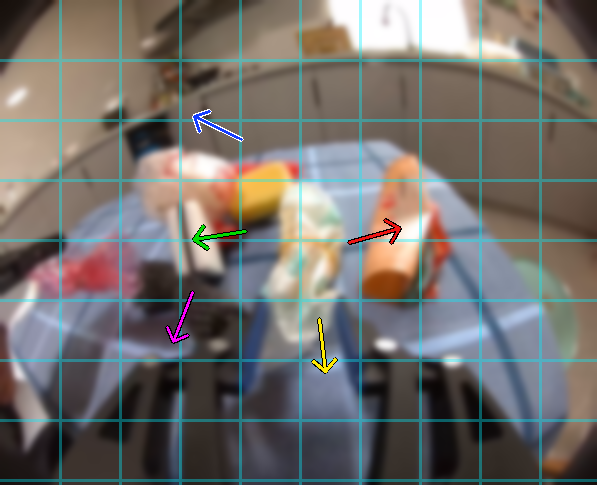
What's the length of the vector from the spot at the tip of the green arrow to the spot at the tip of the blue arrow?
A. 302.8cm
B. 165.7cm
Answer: B
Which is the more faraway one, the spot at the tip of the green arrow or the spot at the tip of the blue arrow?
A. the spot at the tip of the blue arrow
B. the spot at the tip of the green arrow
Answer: A
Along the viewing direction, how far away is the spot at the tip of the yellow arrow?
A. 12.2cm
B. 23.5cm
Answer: A
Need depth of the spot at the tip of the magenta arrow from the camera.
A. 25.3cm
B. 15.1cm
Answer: B
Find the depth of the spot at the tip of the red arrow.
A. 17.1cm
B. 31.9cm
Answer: A
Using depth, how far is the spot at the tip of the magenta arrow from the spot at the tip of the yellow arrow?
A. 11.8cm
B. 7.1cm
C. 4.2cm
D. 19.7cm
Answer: A
